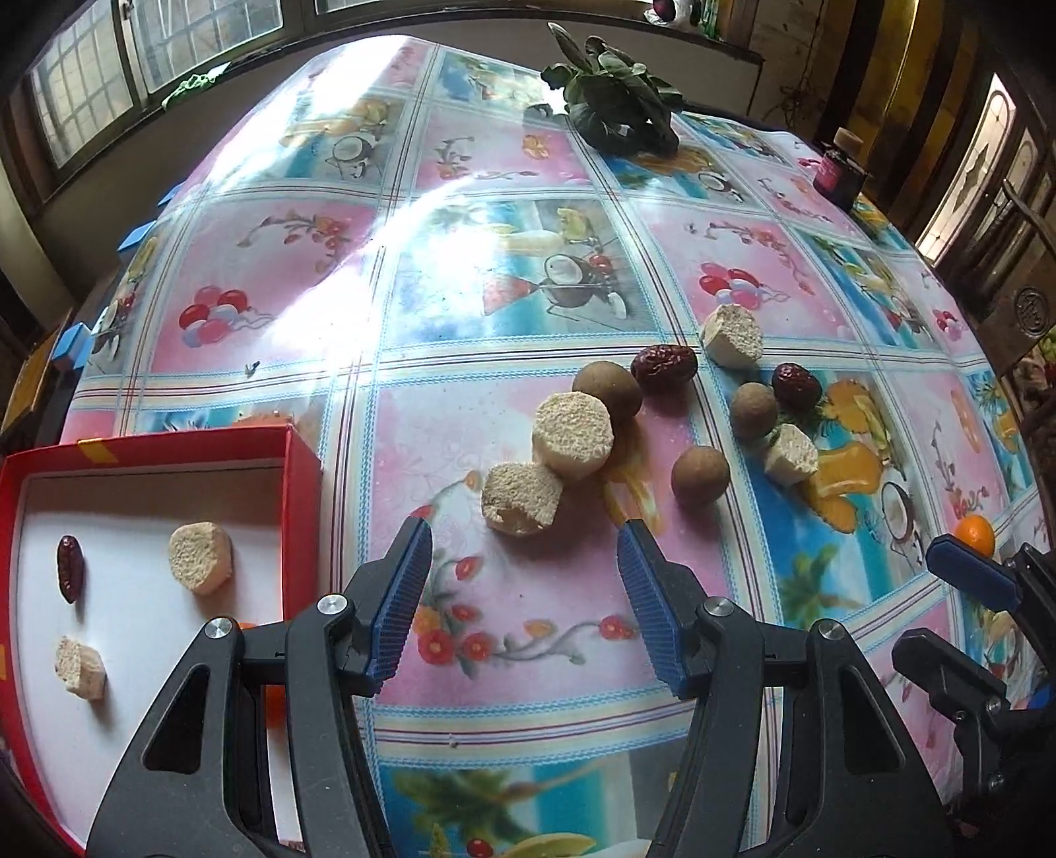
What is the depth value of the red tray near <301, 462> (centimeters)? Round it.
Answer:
12 centimeters
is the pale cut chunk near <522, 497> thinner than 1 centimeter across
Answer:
no
